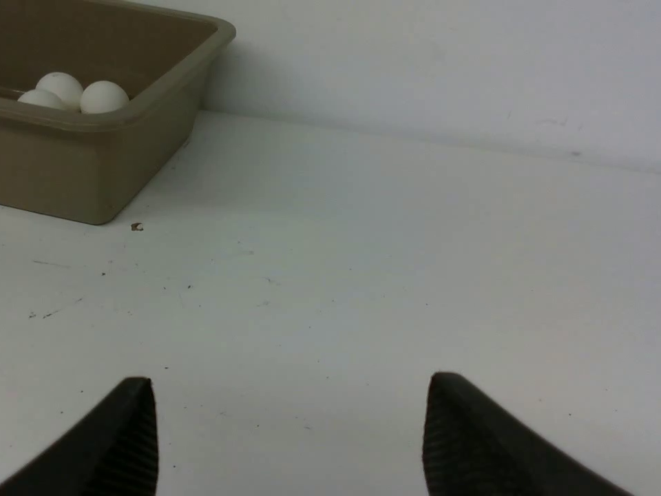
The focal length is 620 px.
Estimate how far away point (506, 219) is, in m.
0.47
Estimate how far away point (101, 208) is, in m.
0.41
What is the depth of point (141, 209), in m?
0.45
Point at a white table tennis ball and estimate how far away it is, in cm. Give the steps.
Position in the image: (58, 83)
Endpoints: (45, 75), (80, 99)
Apparent size = sqrt((80 - 45)^2 + (99 - 75)^2) = 42 px
True size: about 3.5 cm
Distance = focal length * true size / apparent size = 620 * 3.5 / 42 = 51.7 cm
